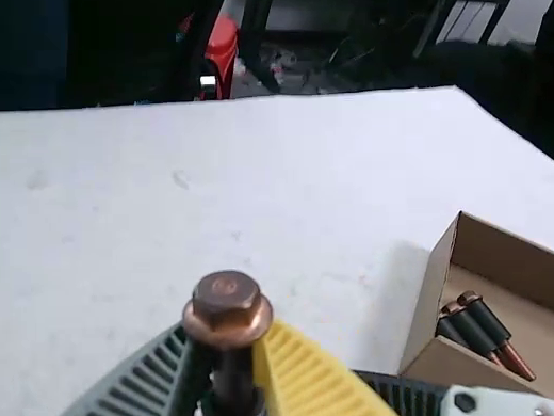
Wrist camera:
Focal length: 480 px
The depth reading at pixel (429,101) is 79 centimeters.
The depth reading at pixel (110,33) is 73 centimeters.
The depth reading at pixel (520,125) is 161 centimeters.
